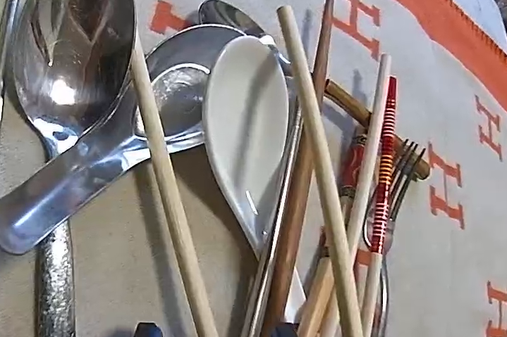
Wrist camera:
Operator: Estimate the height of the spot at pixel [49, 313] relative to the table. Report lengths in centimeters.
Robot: 0.0cm
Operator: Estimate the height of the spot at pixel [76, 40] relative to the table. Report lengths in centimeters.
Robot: 1.8cm
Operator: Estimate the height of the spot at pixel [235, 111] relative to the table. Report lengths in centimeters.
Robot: 1.6cm
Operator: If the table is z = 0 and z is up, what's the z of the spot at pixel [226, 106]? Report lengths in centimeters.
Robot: 1.7cm
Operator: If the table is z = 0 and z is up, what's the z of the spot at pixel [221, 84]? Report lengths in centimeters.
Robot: 2.0cm
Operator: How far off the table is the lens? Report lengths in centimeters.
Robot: 13.3cm
